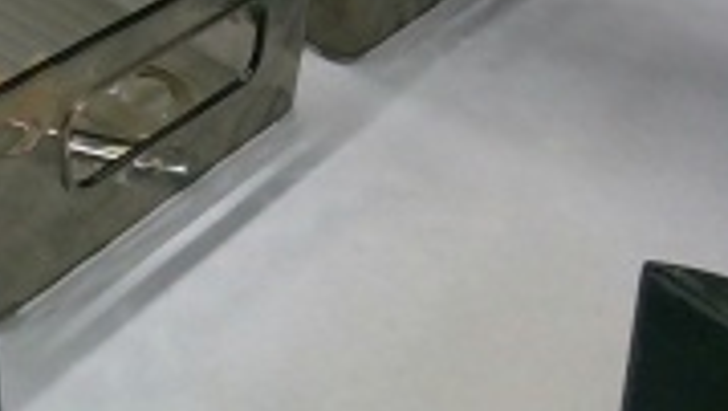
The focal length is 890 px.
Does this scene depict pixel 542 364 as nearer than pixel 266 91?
Yes

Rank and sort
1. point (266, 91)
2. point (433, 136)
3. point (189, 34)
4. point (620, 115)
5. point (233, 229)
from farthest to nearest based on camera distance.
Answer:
point (620, 115) > point (433, 136) > point (266, 91) > point (233, 229) > point (189, 34)

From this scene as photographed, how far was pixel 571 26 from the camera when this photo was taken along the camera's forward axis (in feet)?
1.335

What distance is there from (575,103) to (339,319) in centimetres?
15.5

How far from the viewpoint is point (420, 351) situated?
0.255 metres

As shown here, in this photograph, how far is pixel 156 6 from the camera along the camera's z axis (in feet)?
0.733

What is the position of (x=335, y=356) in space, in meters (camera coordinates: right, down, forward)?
(-0.009, 0.042, 0.248)

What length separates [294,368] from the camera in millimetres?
243

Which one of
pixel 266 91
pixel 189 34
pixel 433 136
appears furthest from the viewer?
pixel 433 136

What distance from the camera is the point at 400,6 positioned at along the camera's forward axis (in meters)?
0.367

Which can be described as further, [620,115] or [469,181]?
[620,115]

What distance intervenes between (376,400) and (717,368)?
6.25 inches

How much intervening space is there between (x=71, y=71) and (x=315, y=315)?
100mm

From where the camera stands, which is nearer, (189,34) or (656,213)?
(189,34)

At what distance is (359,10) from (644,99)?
0.395 ft

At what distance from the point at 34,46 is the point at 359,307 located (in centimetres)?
16.7

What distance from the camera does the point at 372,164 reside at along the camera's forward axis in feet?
1.028

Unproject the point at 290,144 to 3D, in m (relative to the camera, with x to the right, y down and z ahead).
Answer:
(-0.027, -0.021, 0.314)

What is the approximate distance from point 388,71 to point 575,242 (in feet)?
0.342

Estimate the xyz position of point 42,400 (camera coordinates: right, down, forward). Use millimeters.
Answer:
(-84, 51, 219)

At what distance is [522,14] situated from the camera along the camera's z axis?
40.8 centimetres

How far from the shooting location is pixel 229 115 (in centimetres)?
28.7

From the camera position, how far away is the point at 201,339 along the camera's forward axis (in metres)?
0.244
